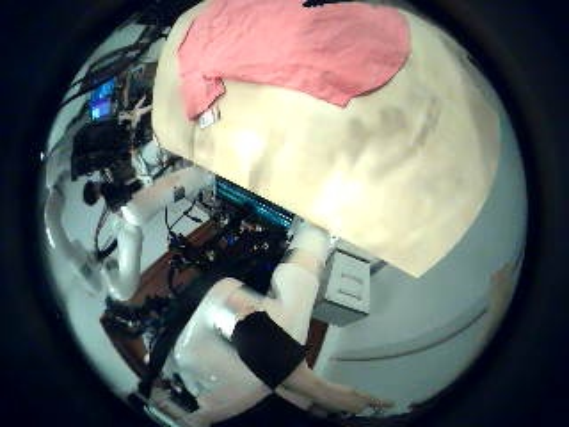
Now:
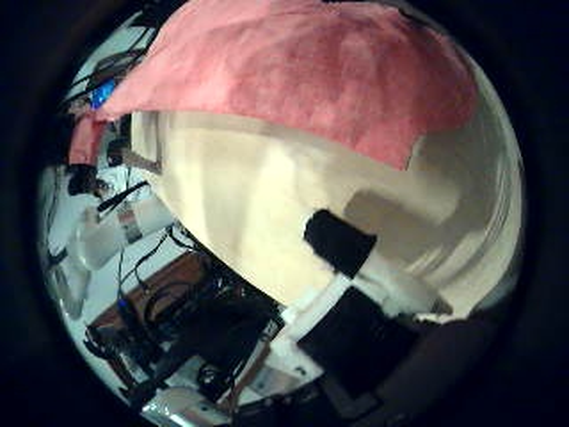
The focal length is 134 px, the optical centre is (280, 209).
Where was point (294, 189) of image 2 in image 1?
[301, 143]
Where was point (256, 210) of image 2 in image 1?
[285, 154]
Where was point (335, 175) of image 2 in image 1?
[314, 137]
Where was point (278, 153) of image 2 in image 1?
[295, 131]
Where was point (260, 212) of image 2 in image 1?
[287, 154]
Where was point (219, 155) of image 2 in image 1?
[268, 132]
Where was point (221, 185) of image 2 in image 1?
[267, 145]
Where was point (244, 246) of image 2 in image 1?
[277, 175]
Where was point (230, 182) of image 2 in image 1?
[273, 143]
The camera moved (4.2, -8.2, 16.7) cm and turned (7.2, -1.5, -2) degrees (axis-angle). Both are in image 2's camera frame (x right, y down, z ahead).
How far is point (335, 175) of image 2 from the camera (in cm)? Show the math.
Same point in image 1: (314, 137)
Lens distortion: too large to triangulate
Depth by eye ≈ 7.3 cm
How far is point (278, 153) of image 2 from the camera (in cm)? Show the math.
Same point in image 1: (295, 131)
Lens distortion: too large to triangulate
Depth by eye ≈ 8.4 cm
